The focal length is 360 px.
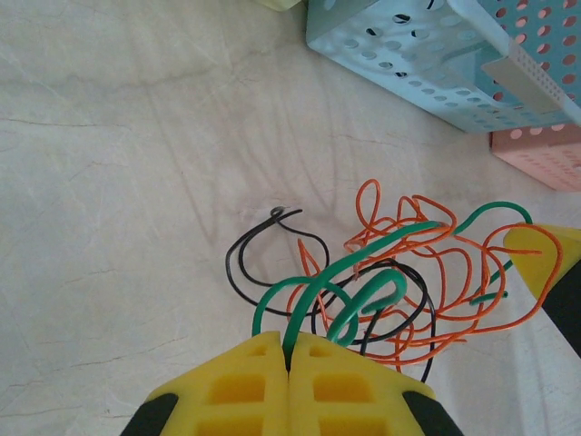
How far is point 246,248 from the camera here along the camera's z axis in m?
0.174

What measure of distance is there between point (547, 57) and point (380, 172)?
0.169 metres

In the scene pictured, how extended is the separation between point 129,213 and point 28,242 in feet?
0.114

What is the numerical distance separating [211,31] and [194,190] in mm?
75

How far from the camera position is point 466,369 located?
29.8cm

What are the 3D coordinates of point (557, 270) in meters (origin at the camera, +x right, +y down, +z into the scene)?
(0.126, 0.024, 0.163)

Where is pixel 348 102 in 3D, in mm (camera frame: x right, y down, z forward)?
(39, -72, 218)

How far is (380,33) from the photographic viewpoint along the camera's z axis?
0.564ft

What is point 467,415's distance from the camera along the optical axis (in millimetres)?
298

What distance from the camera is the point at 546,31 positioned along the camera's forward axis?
277 millimetres

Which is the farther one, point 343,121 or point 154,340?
point 343,121

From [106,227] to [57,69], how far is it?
60 millimetres

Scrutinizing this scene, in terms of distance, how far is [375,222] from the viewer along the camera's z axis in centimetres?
22.9

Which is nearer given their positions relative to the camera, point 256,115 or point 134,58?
point 134,58

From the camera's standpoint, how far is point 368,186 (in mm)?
229

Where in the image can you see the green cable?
[363, 250]

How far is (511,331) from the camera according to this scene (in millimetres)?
353

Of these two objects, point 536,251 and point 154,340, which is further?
point 536,251
